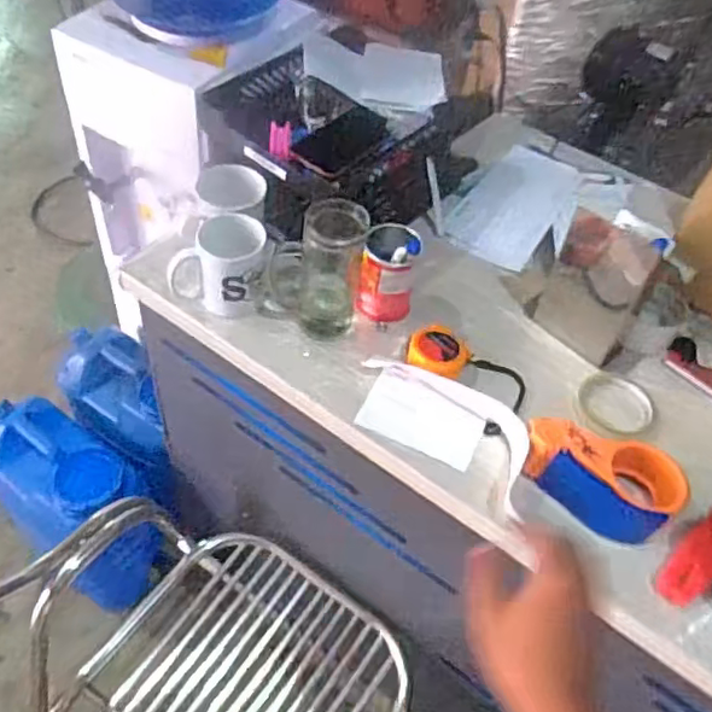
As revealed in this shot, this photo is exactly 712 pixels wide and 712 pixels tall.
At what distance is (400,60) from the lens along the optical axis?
1040 millimetres

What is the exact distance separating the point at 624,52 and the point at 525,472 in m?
0.964

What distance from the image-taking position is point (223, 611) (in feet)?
3.698

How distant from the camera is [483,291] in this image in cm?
93.3

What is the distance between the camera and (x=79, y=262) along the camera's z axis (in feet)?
6.913

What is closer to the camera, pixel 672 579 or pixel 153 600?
pixel 672 579

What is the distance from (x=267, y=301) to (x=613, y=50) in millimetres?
911

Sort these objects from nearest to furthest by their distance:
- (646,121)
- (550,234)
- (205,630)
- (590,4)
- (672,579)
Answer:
(672,579)
(550,234)
(205,630)
(646,121)
(590,4)

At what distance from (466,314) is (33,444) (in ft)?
2.721

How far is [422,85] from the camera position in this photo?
1027 millimetres

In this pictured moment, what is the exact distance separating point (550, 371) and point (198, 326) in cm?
43.7

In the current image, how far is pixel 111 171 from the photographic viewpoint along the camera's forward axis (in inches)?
48.51

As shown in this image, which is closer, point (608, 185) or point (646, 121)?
point (608, 185)

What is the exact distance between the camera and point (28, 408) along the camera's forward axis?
1.307 metres

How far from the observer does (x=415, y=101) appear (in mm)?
1009

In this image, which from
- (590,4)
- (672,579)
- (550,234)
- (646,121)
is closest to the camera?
(672,579)

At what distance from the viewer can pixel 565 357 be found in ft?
2.894

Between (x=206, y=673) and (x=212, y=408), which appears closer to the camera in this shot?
(x=206, y=673)

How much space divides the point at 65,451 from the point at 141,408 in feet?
0.529

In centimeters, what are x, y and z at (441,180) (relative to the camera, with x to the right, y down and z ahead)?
(12.0, -24.8, 101.2)

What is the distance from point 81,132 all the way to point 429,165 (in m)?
0.603

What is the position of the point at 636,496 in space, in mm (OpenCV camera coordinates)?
(294, 148, 755)

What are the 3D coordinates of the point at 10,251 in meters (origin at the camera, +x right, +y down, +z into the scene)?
(-1.085, -0.328, 2.176)
